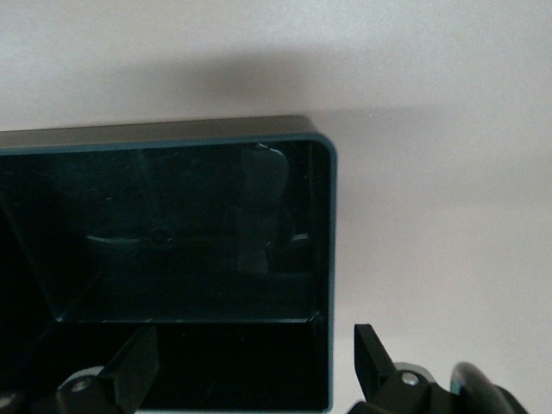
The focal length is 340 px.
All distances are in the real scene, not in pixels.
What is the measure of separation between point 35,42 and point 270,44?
0.615 ft

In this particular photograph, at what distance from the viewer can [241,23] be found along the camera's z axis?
25.0 cm

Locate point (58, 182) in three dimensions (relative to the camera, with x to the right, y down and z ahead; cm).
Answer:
(-20.8, -2.5, 31.3)

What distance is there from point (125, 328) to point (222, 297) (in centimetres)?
11.8

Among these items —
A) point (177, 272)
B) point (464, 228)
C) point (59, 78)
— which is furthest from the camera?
point (177, 272)

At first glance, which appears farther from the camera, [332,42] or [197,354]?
[197,354]

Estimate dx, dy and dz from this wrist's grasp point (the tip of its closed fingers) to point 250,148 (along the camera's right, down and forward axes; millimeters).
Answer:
(-13, -111, 126)

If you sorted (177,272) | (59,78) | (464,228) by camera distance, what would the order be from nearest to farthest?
(59,78)
(464,228)
(177,272)

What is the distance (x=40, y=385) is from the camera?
31.3cm

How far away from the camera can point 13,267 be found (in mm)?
331

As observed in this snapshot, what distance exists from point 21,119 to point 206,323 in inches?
10.45

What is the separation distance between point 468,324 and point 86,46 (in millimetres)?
459

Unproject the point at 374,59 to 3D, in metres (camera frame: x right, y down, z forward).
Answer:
(0.074, -0.115, 0.256)

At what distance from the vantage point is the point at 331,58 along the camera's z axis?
0.257 metres

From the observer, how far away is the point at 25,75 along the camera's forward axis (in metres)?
0.275

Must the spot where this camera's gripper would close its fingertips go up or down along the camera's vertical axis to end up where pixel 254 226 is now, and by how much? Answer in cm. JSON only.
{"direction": "up", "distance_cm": 4.2}

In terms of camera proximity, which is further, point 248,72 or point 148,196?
point 148,196

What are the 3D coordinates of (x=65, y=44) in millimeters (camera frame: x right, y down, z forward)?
(-169, -131, 263)

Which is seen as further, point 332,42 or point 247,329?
point 247,329

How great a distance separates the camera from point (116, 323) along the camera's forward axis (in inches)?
14.93

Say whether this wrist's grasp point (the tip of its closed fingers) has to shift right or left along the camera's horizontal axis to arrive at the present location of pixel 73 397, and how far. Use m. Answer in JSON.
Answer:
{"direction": "left", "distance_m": 0.050}

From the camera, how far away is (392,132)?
11.01 inches

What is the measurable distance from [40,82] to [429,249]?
0.382 meters

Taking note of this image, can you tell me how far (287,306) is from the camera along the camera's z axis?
1.188 feet

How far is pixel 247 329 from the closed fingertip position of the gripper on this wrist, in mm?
210

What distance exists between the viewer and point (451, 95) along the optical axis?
264mm

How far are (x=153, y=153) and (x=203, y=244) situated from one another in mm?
100
